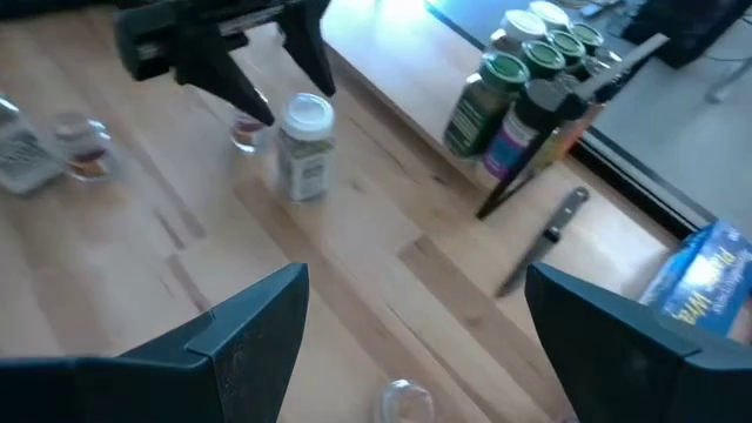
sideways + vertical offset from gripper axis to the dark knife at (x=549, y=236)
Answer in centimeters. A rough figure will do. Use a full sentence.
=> Aligning the claw with the dark knife at (x=549, y=236) in the end effector's frame takes 18 cm right and 12 cm down.
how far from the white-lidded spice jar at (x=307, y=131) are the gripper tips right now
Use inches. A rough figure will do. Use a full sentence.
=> The Euclidean distance from the gripper fingertips to the white-lidded spice jar at (x=307, y=131) is 9 in.
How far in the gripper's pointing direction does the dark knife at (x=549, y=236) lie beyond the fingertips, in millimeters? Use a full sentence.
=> The forward offset of the dark knife at (x=549, y=236) from the gripper's fingertips along the gripper's pointing direction is 302 mm.
